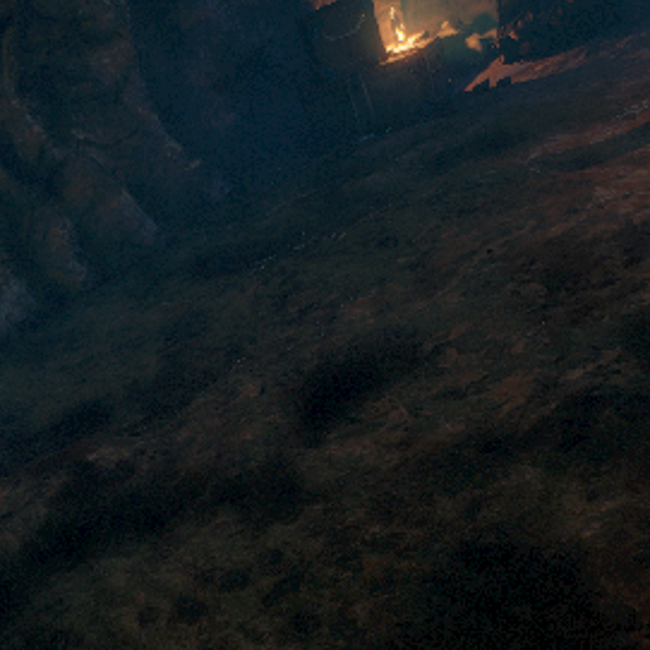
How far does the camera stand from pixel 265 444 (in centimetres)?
489

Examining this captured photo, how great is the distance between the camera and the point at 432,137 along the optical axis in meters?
10.5

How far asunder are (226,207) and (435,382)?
7.69 metres

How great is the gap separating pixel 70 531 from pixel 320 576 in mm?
2041

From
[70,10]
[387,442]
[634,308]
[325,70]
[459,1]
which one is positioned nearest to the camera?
[387,442]

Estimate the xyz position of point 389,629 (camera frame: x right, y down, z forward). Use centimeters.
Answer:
(27, 128, 306)

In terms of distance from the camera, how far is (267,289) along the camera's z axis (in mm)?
7440

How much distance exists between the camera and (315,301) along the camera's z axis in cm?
682

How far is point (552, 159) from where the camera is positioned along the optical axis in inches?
324

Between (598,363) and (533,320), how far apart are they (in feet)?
2.52

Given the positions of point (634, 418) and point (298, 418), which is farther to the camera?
point (298, 418)

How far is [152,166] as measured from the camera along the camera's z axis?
1228cm

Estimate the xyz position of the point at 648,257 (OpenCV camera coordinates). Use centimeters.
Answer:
(207, -36, 542)

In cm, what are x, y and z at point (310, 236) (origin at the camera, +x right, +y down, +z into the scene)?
(-20, -89, 900)

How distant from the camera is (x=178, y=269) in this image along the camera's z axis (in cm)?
977

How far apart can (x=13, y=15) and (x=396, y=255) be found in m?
6.42

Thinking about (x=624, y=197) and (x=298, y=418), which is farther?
(x=624, y=197)

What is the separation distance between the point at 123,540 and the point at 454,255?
11.7ft

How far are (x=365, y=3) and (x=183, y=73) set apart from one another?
11.0 feet

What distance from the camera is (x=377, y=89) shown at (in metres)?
12.7

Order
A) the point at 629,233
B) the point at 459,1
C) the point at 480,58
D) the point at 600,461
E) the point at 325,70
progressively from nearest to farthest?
the point at 600,461 → the point at 629,233 → the point at 325,70 → the point at 480,58 → the point at 459,1

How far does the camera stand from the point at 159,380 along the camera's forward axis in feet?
21.3

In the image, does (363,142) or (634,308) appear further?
(363,142)
